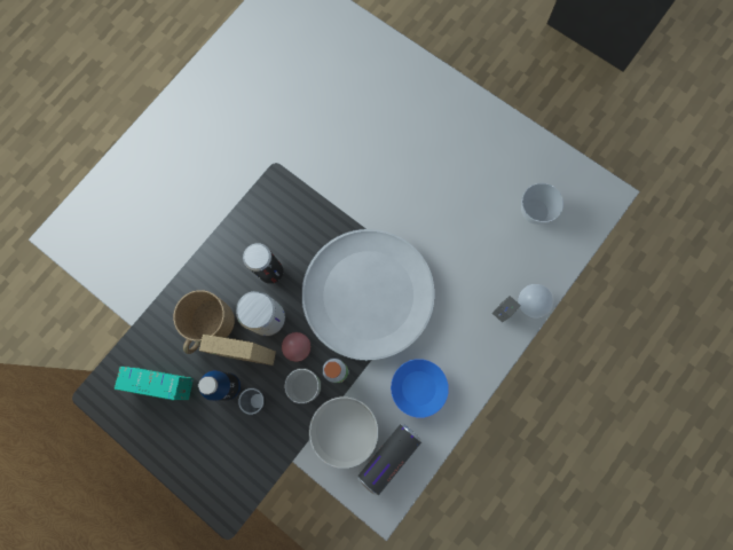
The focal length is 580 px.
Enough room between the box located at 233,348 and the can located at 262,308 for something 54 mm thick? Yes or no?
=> no
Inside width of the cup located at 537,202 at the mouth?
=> about 79 mm
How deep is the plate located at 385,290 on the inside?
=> about 22 mm
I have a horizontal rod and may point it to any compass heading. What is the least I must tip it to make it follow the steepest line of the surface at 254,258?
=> about 0 deg
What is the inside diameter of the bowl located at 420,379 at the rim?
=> about 109 mm
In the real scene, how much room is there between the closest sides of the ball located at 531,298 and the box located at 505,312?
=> about 11 mm
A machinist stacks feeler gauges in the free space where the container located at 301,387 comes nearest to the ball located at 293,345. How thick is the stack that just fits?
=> about 19 mm
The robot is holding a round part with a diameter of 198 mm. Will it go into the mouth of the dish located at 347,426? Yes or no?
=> no
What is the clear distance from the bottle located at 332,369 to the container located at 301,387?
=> about 15 mm
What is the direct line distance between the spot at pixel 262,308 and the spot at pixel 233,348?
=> about 120 mm
